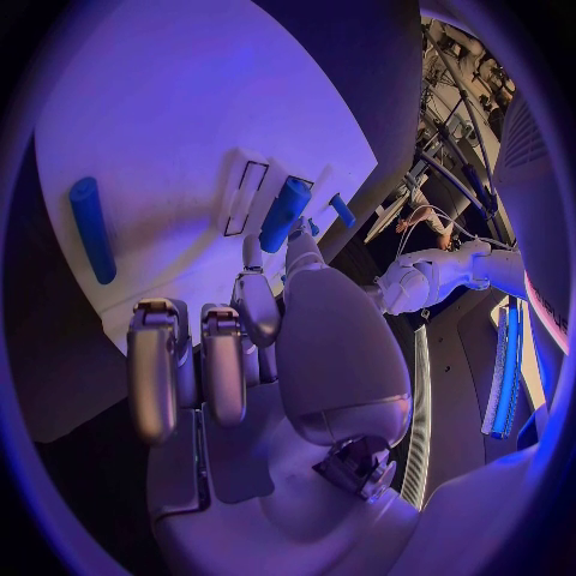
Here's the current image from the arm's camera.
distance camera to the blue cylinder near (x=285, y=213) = 127 mm
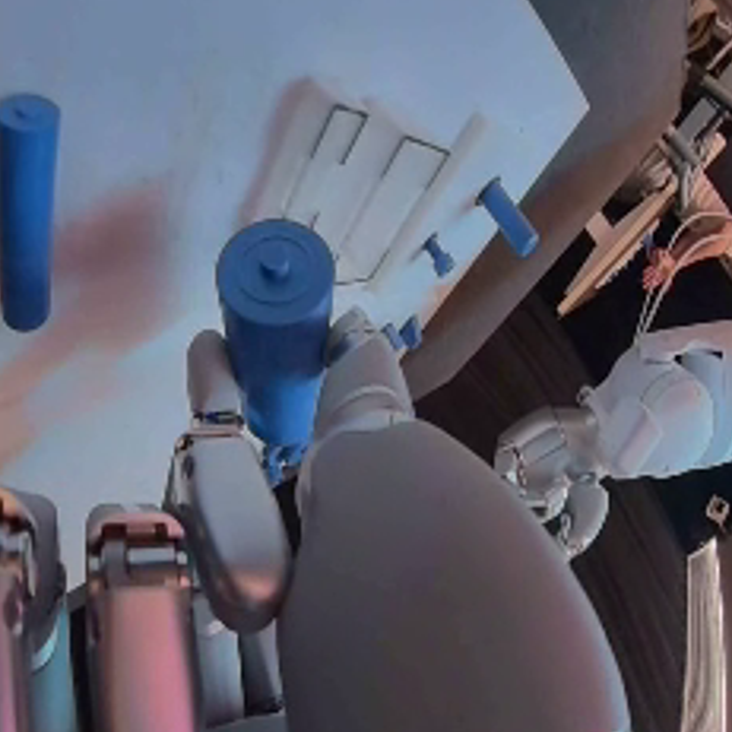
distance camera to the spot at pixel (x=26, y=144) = 66 mm
